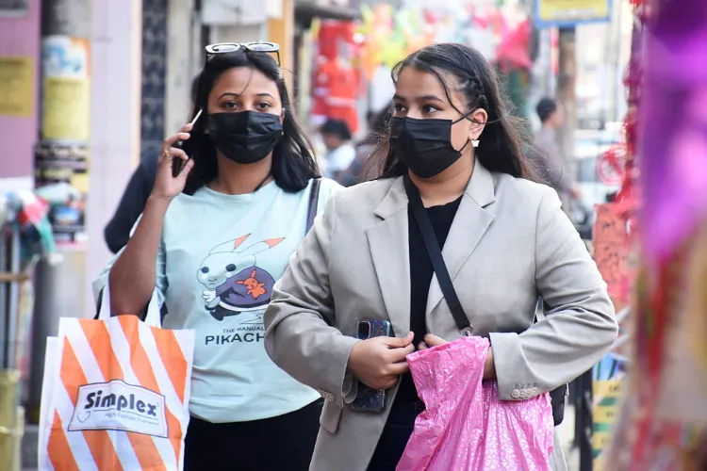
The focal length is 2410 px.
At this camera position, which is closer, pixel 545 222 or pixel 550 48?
pixel 545 222

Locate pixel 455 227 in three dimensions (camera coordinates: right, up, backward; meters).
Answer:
(0.26, 0.02, -6.12)

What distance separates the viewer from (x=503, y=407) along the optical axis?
19.1 ft

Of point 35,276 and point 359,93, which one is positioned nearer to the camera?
point 35,276

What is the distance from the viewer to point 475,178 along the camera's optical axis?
639cm

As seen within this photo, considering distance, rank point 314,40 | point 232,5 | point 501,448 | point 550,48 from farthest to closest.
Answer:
1. point 314,40
2. point 550,48
3. point 232,5
4. point 501,448

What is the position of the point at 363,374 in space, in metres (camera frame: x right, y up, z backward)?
(0.02, -0.34, -5.95)

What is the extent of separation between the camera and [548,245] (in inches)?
239

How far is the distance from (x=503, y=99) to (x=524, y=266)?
0.88 m

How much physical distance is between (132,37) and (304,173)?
9.41 m

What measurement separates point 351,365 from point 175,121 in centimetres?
1918

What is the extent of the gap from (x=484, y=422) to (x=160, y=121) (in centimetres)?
1933

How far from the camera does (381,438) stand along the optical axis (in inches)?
239

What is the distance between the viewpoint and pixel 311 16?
137 feet

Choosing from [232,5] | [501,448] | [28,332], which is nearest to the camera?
[501,448]

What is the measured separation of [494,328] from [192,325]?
1651 millimetres

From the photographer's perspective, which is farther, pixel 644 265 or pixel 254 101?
pixel 254 101

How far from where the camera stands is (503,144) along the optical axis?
6.56 m

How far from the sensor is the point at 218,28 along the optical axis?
23.2 meters

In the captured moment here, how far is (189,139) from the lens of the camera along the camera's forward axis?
8.11 meters

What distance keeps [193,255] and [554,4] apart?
48.9 feet

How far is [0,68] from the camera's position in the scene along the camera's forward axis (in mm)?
17016

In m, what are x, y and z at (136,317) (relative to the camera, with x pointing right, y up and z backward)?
(-0.65, -0.25, -7.20)
